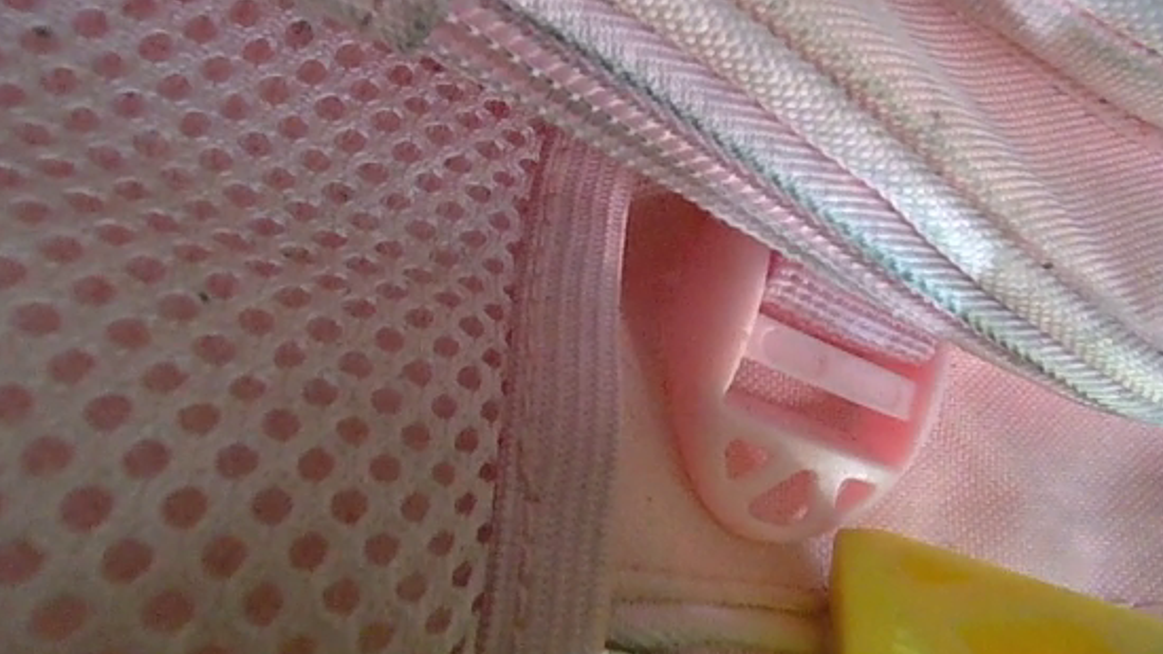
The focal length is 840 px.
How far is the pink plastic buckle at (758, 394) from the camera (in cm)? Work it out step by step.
Physical size ≈ 2.7 cm
Edges: (662, 338), (896, 475)
Size in the image = √((896 − 662)² + (475 − 338)²) = 271 px
Depth = focal length × physical size ÷ size in the image = 840 × 2.7 ÷ 271 = 8.4 cm
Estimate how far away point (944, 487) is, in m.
0.10
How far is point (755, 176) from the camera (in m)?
0.07
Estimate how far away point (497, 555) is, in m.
0.06
